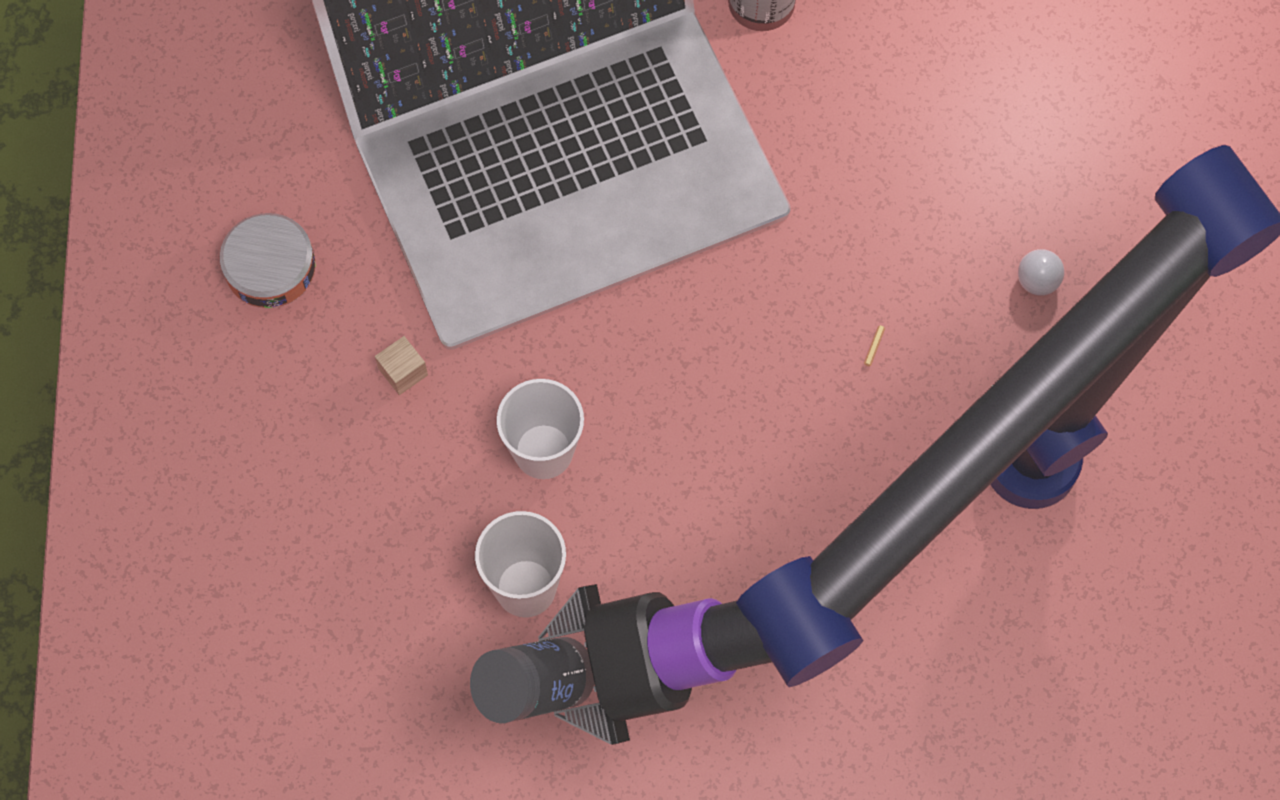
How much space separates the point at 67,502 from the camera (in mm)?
2043

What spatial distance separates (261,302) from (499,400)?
239 mm

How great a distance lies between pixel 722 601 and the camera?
2014mm

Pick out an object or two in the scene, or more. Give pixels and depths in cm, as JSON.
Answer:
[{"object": "cup", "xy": [521, 562], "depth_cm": 202.1}, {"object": "bottle", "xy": [531, 679], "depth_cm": 170.2}]

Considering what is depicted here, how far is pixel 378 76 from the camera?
6.904 ft

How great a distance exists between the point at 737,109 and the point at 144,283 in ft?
1.917

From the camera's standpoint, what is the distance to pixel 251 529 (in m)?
2.035

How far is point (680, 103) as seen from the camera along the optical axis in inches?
85.50

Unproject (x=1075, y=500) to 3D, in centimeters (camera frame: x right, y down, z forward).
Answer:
(39.4, 9.1, 204.8)

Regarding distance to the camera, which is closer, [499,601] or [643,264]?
[499,601]

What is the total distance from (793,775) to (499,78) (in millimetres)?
719

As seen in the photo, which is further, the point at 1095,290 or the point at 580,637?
the point at 580,637

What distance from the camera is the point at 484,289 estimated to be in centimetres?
210.4

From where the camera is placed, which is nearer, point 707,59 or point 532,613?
point 532,613

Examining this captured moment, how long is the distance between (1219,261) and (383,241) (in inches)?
33.08

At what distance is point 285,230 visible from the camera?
209.9 centimetres

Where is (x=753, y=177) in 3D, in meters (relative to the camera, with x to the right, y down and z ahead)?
(0.107, -0.211, 2.146)

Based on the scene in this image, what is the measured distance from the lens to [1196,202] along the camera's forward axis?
1.610m
